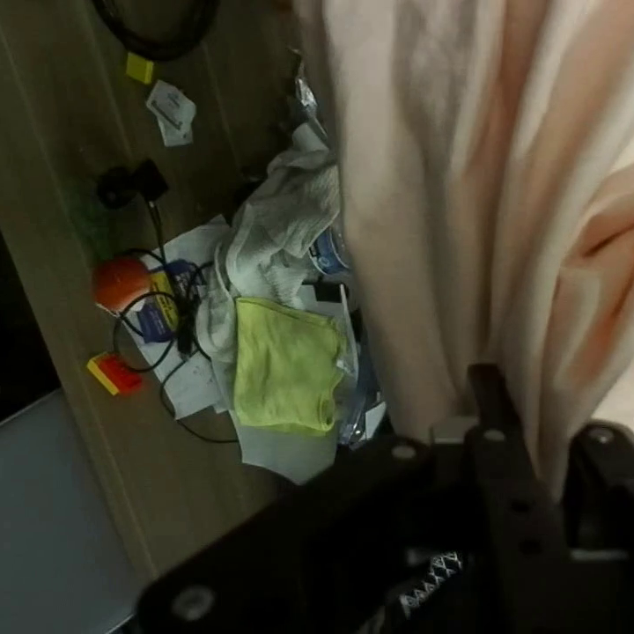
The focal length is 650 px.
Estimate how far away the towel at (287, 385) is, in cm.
87.2
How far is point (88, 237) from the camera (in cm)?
95.9
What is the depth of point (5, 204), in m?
1.015
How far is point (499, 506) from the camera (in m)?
0.097
